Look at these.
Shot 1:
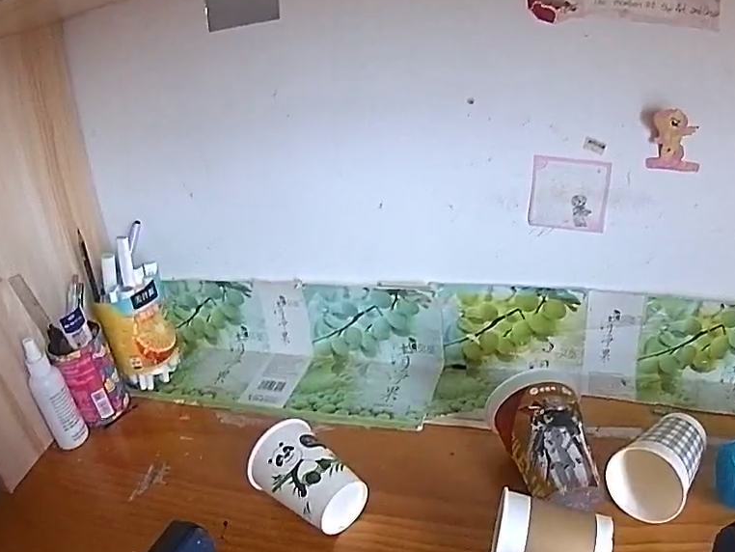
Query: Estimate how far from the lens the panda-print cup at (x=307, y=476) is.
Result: It's roughly 46.3cm from the lens.
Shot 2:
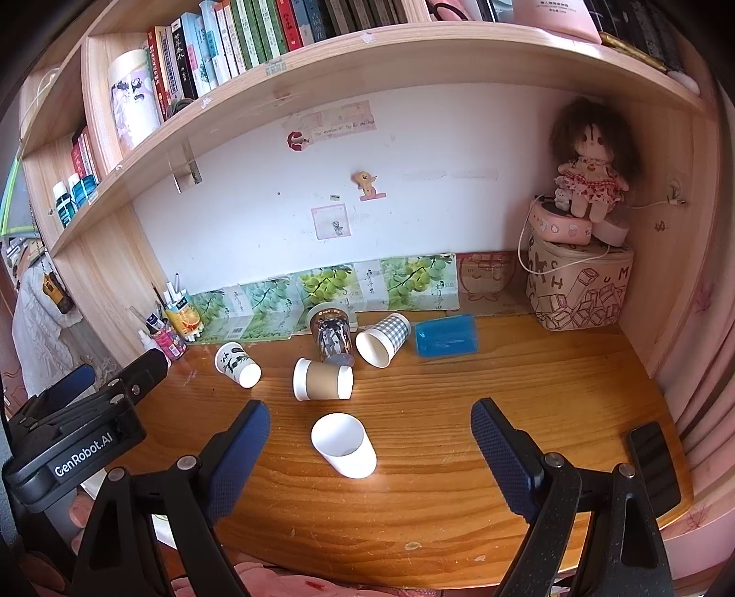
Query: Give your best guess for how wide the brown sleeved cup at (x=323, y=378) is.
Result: 6.0cm, roughly.
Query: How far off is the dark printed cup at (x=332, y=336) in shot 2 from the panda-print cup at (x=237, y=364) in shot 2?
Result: Somewhere around 19.9cm.
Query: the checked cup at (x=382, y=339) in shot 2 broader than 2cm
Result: yes
